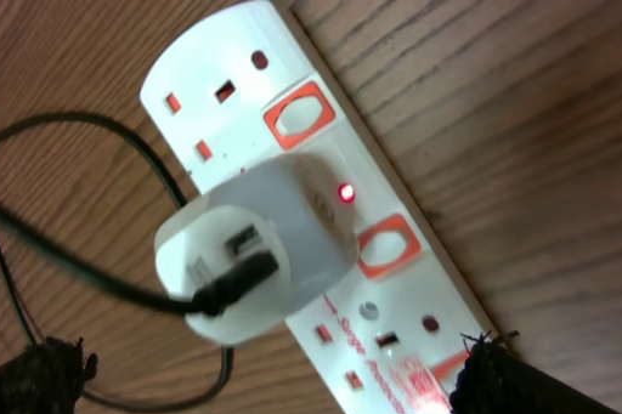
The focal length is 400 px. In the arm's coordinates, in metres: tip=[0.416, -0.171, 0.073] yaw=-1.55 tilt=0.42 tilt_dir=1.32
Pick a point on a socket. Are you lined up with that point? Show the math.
Socket: at (375, 279)
Where the gripper would land: (312, 306)
Offset right in the picture: about 0.014 m
Offset up in the picture: about -0.002 m
Picture right, in the arm's axes = (cos(yaw), sin(yaw)) = (cos(-1.55), sin(-1.55)) = (0.021, -1.000)
Picture up, in the arm's axes = (-sin(yaw), cos(yaw)) = (1.000, 0.021)
Move = offset right * picture right + offset up * picture up = 0.014 * (0.021, -1.000) + (-0.002) * (1.000, 0.021) = (-0.002, -0.014) m
Target = tip + move = (0.416, -0.171) + (-0.002, -0.014) = (0.414, -0.185) m
Distance to move = sqrt((-0.002)^2 + (-0.014)^2) = 0.014 m
Lined up (within 0.02 m)? 0.014 < 0.02, so yes
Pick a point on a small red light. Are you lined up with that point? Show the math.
Small red light: at (348, 192)
Where the gripper would land: (312, 306)
Offset right in the picture: about 0.001 m
Offset up in the picture: about 0.028 m
Picture right, in the arm's axes = (cos(yaw), sin(yaw)) = (cos(-1.55), sin(-1.55)) = (0.021, -1.000)
Picture up, in the arm's axes = (-sin(yaw), cos(yaw)) = (1.000, 0.021)
Move = offset right * picture right + offset up * picture up = 0.001 * (0.021, -1.000) + 0.028 * (1.000, 0.021) = (0.028, 0.000) m
Target = tip + move = (0.416, -0.171) + (0.028, 0.000) = (0.444, -0.171) m
Distance to move = sqrt(0.028^2 + 0.000^2) = 0.028 m
Lined up (within 0.02 m)? 0.028 >= 0.02, so no
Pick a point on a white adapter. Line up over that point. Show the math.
White adapter: at (267, 249)
Where the gripper would land: (312, 306)
Offset right in the picture: about -0.013 m
Offset up in the picture: about 0.017 m
Picture right, in the arm's axes = (cos(yaw), sin(yaw)) = (cos(-1.55), sin(-1.55)) = (0.021, -1.000)
Picture up, in the arm's axes = (-sin(yaw), cos(yaw)) = (1.000, 0.021)
Move = offset right * picture right + offset up * picture up = -0.013 * (0.021, -1.000) + 0.017 * (1.000, 0.021) = (0.017, 0.013) m
Target = tip + move = (0.416, -0.171) + (0.017, 0.013) = (0.433, -0.158) m
Distance to move = sqrt(0.017^2 + 0.013^2) = 0.021 m
Already lined up (within 0.02 m)? 0.021 >= 0.02, so no
